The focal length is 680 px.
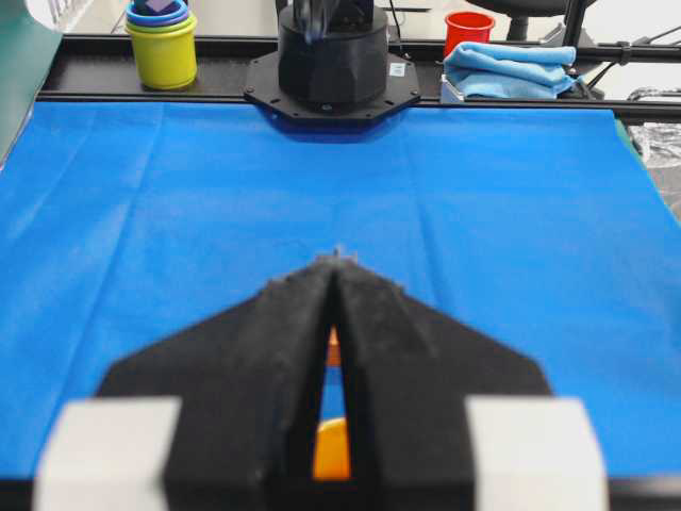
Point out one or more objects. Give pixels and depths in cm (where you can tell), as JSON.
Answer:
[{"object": "cup", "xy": [332, 452], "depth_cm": 38.3}, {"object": "block", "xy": [332, 349]}]

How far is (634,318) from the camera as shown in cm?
55.4

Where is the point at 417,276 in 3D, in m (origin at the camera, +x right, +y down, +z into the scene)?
(0.077, 0.022, 0.587)

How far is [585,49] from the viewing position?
104.8 cm

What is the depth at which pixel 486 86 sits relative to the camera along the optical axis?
2.907 ft

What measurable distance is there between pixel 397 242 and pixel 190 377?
0.56 metres

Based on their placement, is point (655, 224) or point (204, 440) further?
point (655, 224)

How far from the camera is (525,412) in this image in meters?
0.07

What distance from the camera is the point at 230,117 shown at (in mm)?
806

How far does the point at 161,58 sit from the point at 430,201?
0.43 meters

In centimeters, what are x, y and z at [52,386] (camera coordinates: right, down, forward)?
(-20.0, 9.9, 49.0)

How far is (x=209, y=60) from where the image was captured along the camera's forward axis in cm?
98.9

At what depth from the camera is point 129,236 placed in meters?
0.63

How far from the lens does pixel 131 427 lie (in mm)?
65

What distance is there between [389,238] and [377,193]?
0.08m

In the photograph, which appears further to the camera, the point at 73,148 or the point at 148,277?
the point at 73,148

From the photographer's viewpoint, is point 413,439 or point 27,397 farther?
point 27,397

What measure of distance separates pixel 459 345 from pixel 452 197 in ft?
2.03
